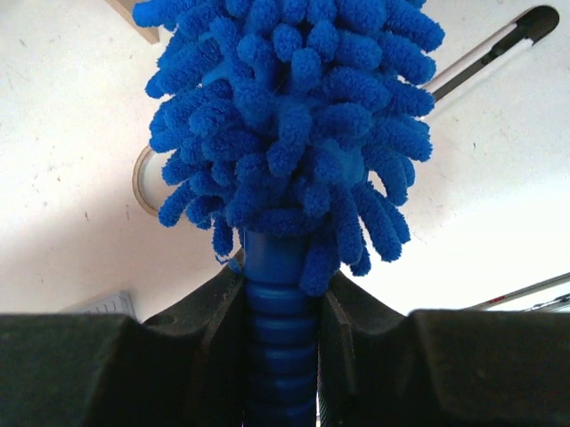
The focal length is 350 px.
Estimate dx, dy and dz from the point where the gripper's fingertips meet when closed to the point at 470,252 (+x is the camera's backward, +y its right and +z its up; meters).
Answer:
(-0.164, 0.169, -0.017)

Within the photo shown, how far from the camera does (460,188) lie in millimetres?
320

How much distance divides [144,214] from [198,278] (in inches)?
3.81

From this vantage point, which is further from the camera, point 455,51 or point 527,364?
point 455,51

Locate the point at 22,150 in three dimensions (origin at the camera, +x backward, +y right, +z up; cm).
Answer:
(-44.0, -33.4, 7.9)

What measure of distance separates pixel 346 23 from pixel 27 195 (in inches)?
18.89

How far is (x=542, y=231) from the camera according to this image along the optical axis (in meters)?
0.30

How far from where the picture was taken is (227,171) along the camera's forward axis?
0.331ft

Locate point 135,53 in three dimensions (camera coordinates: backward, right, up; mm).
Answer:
(-414, -178, 190)

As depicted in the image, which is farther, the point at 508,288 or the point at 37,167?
the point at 37,167

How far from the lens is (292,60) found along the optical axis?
89 mm

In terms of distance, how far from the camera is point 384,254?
0.10 meters

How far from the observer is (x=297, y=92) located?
3.72 inches

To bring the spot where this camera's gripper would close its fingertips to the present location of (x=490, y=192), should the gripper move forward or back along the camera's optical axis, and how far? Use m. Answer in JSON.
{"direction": "forward", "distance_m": 0.165}

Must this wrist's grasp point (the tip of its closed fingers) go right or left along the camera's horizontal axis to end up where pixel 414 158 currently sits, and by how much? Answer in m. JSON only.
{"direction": "right", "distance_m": 0.040}

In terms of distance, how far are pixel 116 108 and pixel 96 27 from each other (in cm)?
11.4

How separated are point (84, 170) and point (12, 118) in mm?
136

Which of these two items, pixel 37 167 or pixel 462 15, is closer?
pixel 462 15

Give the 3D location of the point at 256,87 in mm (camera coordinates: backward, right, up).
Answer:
(-91, -8, 33)

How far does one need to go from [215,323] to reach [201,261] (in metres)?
0.31

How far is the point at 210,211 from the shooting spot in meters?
0.11

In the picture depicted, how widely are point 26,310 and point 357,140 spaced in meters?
0.48

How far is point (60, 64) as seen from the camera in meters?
0.44

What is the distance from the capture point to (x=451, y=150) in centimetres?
32.4

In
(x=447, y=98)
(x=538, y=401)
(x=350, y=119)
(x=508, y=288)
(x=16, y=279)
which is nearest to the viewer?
(x=538, y=401)

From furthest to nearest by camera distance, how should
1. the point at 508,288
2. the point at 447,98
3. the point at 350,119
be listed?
the point at 447,98, the point at 508,288, the point at 350,119

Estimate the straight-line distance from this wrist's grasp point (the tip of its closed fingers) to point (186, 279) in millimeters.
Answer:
253
